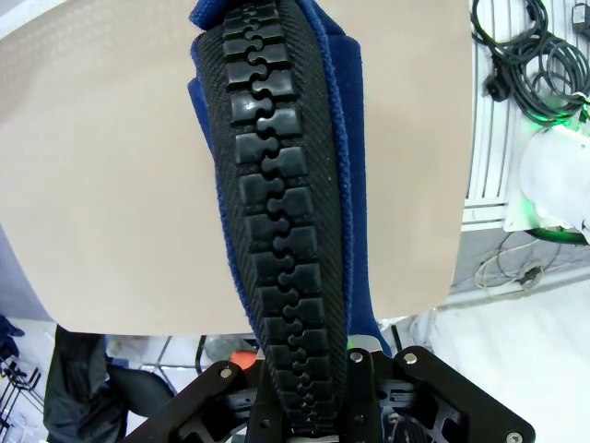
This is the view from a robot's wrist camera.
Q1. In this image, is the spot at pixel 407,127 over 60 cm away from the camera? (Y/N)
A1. N

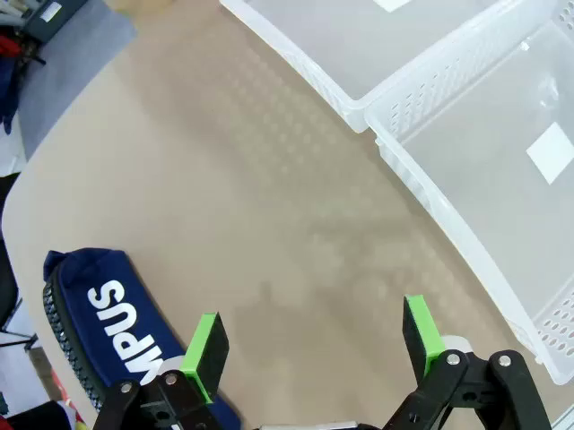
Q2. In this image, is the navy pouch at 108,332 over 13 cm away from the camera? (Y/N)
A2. Y

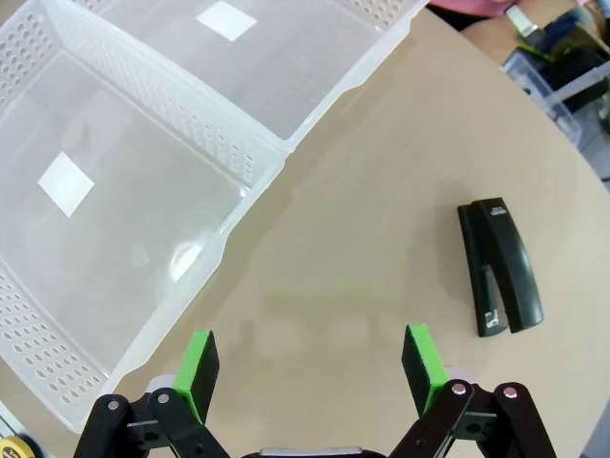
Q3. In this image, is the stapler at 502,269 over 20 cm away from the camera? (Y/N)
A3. Y

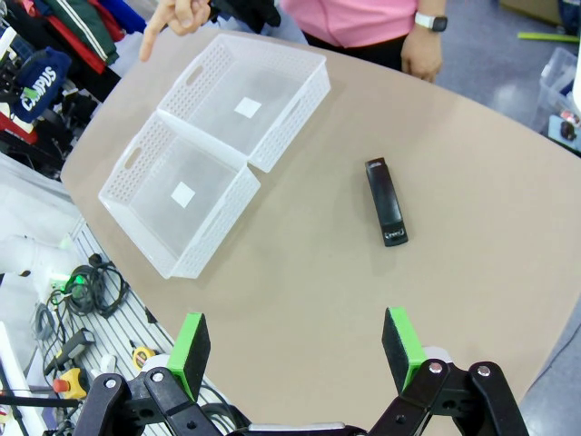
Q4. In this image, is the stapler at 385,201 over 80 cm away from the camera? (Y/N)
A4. N

